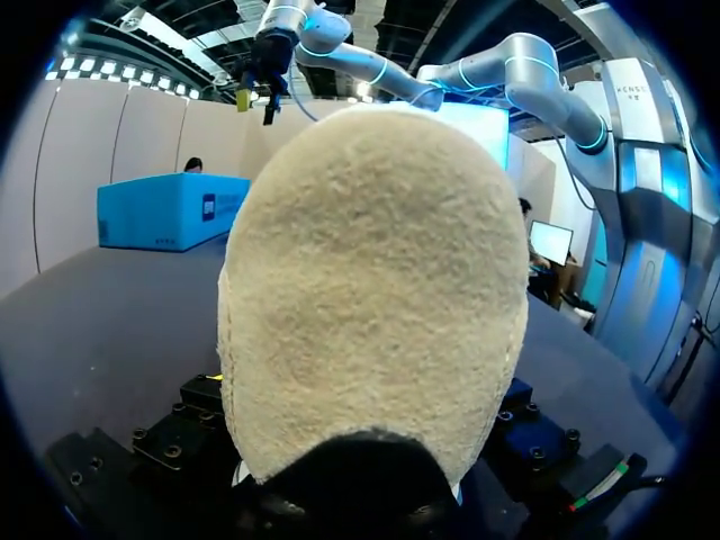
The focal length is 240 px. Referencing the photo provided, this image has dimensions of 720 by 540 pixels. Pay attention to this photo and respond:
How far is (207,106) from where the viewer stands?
168.2cm

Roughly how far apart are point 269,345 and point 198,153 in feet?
9.07

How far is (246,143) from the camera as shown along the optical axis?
2257mm

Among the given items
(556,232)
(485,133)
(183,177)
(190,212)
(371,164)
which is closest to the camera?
(371,164)

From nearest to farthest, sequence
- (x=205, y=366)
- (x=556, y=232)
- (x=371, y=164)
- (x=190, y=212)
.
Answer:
(x=371, y=164) → (x=205, y=366) → (x=190, y=212) → (x=556, y=232)

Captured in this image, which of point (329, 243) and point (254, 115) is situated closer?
point (329, 243)

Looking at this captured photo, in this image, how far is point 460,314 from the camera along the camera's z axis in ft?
0.14

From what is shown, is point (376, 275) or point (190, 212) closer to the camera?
point (376, 275)

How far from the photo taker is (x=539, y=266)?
1.78 m

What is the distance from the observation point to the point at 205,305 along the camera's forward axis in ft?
0.65

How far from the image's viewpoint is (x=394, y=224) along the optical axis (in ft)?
0.13

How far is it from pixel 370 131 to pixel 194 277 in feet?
0.99

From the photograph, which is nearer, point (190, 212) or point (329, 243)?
point (329, 243)

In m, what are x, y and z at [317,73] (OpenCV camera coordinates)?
(-0.826, -4.113, 3.507)

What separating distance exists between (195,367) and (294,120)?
2787 millimetres

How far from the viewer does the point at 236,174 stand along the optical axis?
233.5 centimetres

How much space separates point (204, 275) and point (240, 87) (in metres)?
0.30

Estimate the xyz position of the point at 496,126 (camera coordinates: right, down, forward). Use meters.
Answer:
(1.078, -1.158, 1.353)

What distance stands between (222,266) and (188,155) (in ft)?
8.01

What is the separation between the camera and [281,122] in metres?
2.19

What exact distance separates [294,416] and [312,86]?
5674mm

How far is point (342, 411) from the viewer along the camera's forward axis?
40 mm

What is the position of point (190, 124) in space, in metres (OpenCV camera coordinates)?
(-1.732, -1.560, 1.621)
